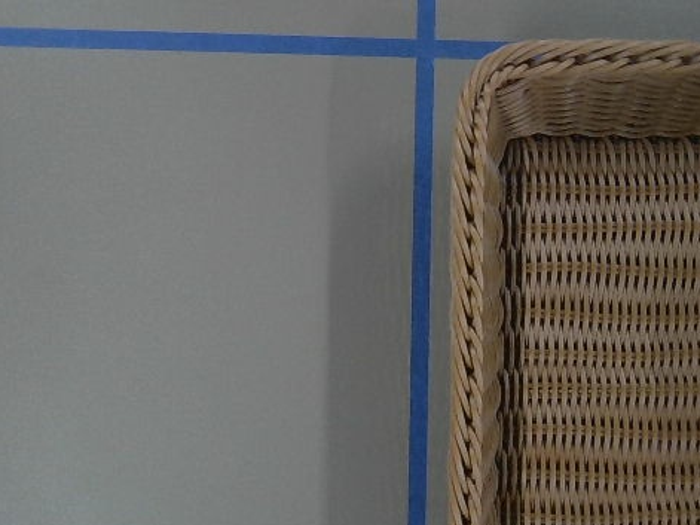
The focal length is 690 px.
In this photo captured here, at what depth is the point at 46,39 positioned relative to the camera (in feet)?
1.192

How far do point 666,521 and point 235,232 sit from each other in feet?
0.891

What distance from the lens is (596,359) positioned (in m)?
0.363

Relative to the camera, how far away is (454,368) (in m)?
0.311

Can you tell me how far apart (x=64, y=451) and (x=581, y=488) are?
0.900 feet

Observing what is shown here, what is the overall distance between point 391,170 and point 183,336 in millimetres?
145

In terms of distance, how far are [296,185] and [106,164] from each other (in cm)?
10.3

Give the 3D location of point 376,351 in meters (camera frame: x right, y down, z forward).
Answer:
(0.015, 0.049, 0.379)

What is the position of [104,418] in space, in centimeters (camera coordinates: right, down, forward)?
(-13.3, 8.4, 37.0)

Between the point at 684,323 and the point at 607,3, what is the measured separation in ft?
0.584

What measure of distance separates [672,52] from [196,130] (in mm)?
235

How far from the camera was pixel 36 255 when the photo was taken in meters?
0.366

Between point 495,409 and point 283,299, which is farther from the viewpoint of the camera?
point 283,299

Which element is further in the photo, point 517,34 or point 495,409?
point 517,34

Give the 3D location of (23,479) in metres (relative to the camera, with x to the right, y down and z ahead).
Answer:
(-0.177, 0.117, 0.369)

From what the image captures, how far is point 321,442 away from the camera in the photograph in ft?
1.240

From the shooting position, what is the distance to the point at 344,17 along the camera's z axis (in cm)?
37.3

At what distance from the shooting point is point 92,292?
36.8cm

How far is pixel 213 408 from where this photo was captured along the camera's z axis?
1.227 ft

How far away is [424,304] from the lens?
38.0 cm
